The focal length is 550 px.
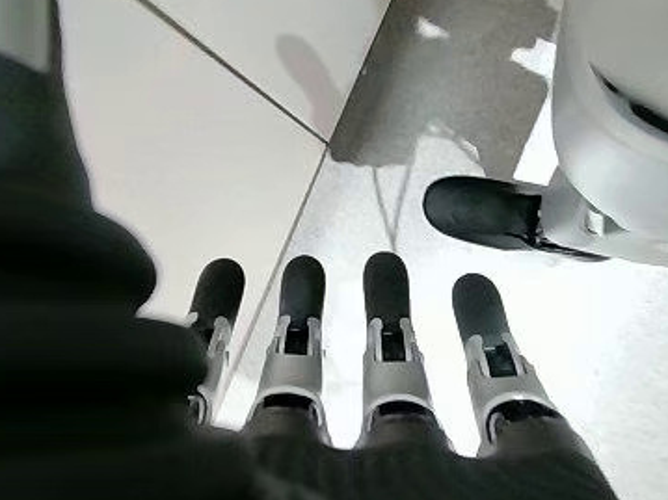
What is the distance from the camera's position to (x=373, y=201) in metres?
0.558

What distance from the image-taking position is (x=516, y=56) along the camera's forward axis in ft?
1.806

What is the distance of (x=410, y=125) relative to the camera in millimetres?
557

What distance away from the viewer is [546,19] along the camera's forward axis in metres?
0.547

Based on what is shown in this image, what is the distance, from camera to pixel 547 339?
21.66 inches

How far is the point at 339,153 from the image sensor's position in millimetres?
562

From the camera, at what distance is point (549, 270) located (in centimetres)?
54.8

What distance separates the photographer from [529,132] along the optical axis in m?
0.552

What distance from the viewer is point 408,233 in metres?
0.559

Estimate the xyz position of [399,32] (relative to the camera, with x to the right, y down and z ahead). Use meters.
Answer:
(0.068, -0.226, 0.557)
